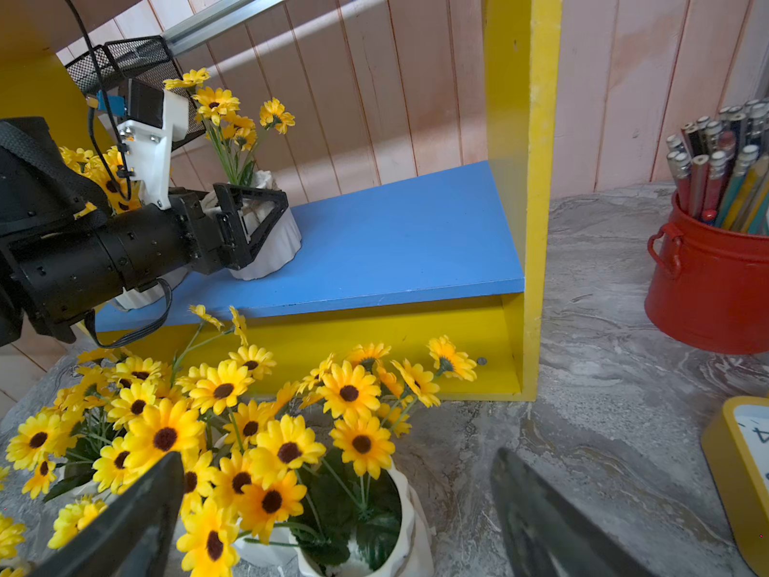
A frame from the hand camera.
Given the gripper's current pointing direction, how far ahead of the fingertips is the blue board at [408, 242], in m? 0.24 metres
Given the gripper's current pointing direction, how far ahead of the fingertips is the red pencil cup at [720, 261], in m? 0.17 metres
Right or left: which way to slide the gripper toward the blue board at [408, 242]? right
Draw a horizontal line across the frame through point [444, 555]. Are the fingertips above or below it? above
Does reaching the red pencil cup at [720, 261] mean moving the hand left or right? right
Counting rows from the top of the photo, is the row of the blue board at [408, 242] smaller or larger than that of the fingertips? smaller
